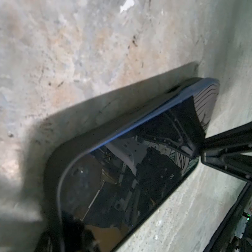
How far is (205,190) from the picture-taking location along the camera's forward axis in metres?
0.275

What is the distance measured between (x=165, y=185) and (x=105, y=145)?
0.075 m

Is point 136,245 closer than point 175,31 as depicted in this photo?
No

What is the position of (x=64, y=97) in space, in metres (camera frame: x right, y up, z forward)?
(-0.025, 0.011, 0.083)

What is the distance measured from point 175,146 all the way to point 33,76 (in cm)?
10.4

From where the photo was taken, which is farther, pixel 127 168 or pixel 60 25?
pixel 127 168

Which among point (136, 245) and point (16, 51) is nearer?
point (16, 51)

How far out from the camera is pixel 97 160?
88 mm

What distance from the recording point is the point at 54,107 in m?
0.079

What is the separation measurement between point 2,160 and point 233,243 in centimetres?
42.8

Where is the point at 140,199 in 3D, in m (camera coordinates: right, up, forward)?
(0.007, -0.039, 0.127)

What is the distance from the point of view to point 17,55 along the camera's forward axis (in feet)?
0.206

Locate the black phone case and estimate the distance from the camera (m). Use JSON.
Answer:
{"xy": [50, 174], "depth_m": 0.077}

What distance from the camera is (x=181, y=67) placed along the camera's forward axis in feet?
0.528

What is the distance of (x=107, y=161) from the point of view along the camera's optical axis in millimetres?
94

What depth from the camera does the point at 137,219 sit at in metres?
0.131

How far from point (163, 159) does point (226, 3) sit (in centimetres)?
14.1

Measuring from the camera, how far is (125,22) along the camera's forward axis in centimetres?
10.4
